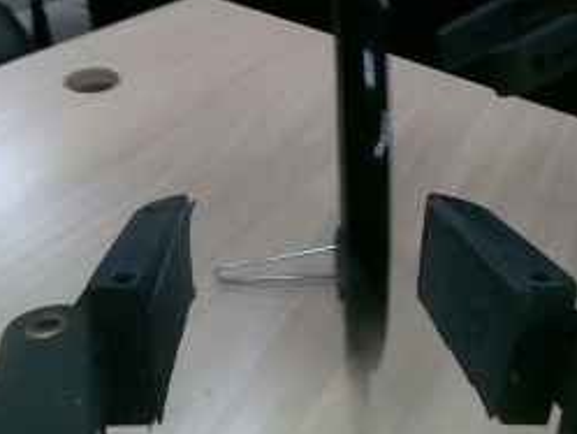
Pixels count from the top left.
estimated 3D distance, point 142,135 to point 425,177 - 0.223 m
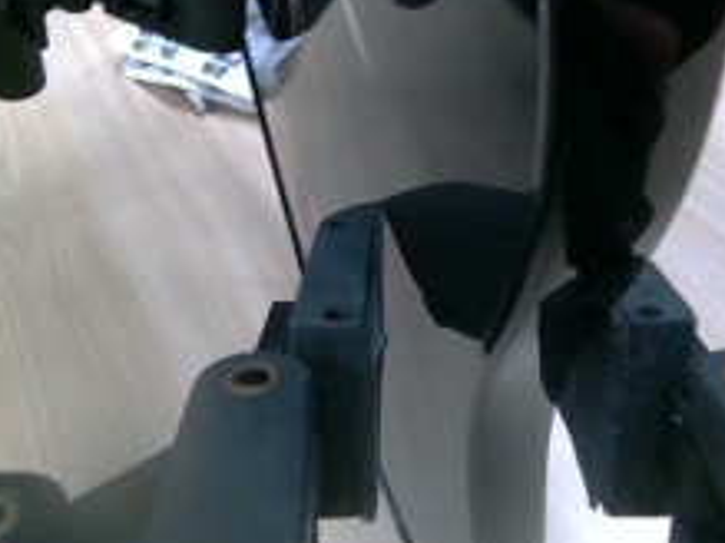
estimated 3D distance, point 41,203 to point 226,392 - 0.330 m
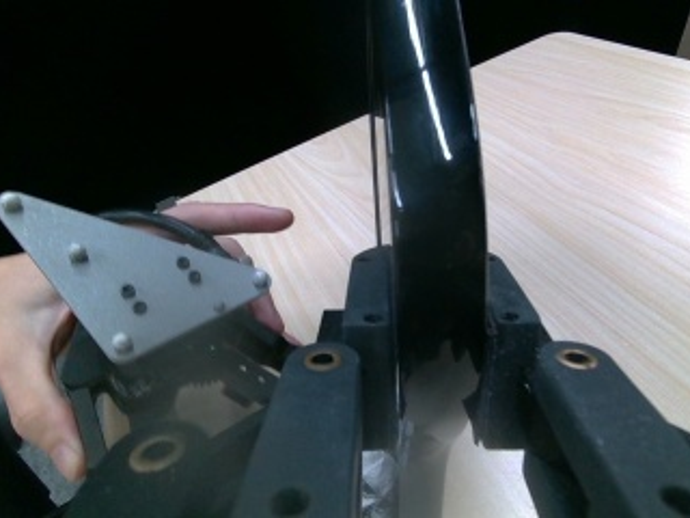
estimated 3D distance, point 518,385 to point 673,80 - 0.488 m
